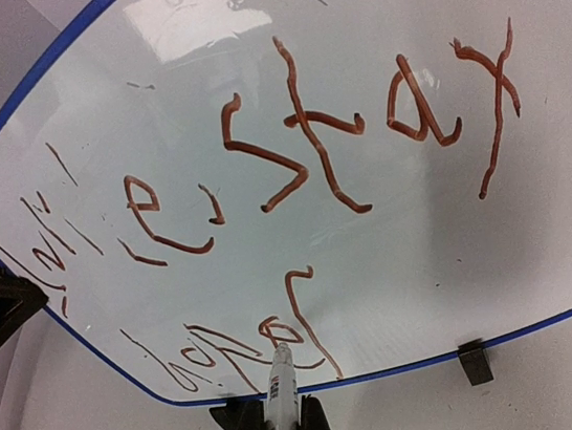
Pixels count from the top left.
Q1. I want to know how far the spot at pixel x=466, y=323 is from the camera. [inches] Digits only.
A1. 5.9

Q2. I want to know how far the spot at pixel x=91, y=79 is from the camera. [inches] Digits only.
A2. 4.0

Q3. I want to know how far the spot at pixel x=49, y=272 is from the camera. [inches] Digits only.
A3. 6.4

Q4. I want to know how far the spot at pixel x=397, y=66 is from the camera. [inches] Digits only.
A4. 3.6

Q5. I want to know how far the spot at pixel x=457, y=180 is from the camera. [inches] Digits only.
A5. 4.4

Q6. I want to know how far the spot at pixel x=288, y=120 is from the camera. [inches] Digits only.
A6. 4.2

